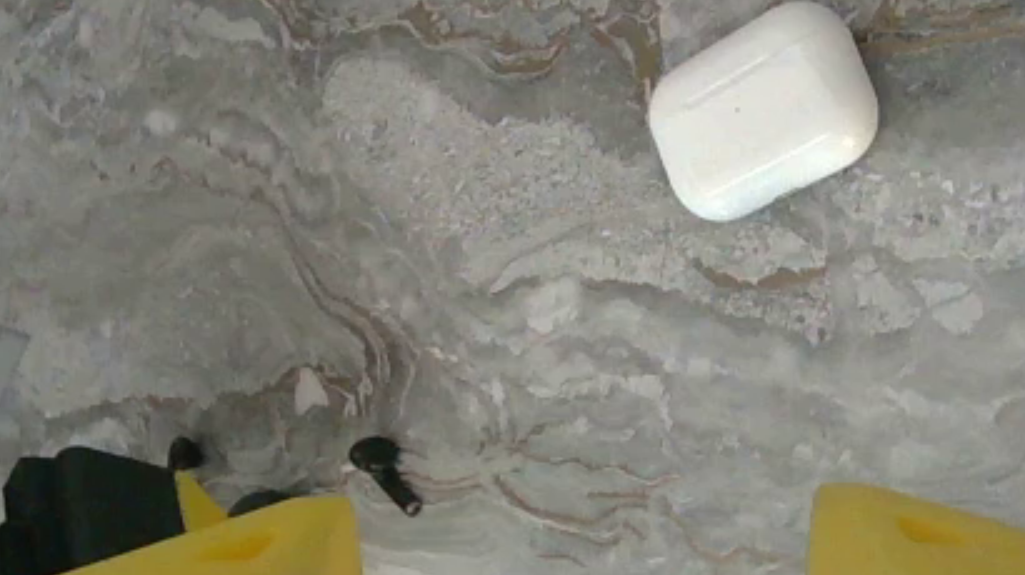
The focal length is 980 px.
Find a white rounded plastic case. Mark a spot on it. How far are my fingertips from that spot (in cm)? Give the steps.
Where the fingertips would meet: at (584, 538), depth ≈ 9.3 cm
White rounded plastic case: at (766, 108), depth ≈ 24.2 cm
Forward = object depth − fingertip depth = 24.2 − 9.3 = 14.9 cm
Right of the fingertips ≈ 4.7 cm
Down from the fingertips ≈ -5.0 cm
Distance = √(forward² + right² + down²) = √(14.9² + 4.7² + (-5.0)²) = 16.4 cm
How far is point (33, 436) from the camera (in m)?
0.550
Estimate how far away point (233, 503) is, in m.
0.403
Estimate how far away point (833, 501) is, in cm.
8.6
